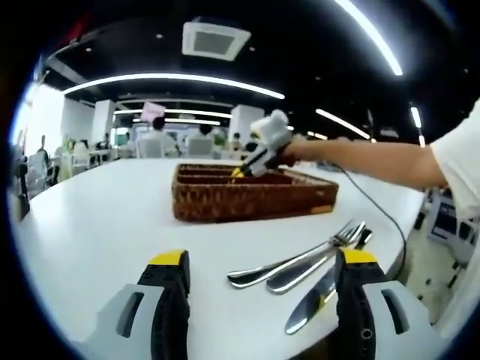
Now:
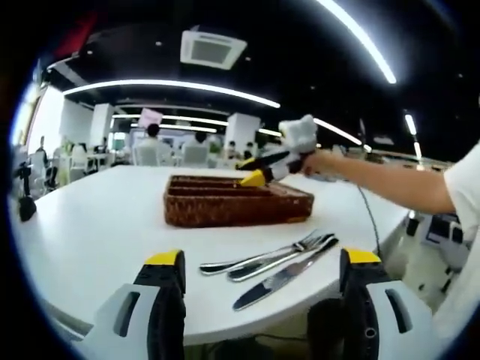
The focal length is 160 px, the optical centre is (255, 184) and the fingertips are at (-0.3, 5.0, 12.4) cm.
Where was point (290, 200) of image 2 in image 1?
[315, 189]
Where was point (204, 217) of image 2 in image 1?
[223, 209]
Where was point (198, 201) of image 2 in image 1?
[215, 190]
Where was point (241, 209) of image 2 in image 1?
[267, 199]
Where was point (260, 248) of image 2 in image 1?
[294, 246]
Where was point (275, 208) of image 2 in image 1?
[301, 198]
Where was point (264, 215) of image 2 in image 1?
[290, 206]
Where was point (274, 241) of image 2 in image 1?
[304, 236]
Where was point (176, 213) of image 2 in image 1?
[188, 205]
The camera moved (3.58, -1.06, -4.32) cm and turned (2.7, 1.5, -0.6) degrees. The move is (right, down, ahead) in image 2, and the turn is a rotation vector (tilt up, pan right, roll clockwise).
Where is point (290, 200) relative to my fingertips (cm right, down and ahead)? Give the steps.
Match in image 1: (315, 189)
Lens distortion: too large to triangulate
Depth by eye ≈ 34.9 cm
Right of the camera ≈ 7.8 cm
Down from the camera ≈ 3.5 cm
From the fingertips = (right, down, depth) - fingertips = (7.8, 3.5, 34.9) - (-0.3, 5.0, 12.4) = (8.1, -1.5, 22.5) cm
Is that point where the fingertips would close? no
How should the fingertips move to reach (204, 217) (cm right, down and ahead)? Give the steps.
Match in image 1: (223, 209)
Lens distortion: too large to triangulate
Depth by eye ≈ 26.4 cm
Right of the camera ≈ -8.9 cm
Down from the camera ≈ 5.6 cm
From the fingertips = (right, down, depth) - fingertips = (-8.9, 5.6, 26.4) - (-0.3, 5.0, 12.4) = (-8.6, 0.6, 14.0) cm
Is that point where the fingertips would close? no
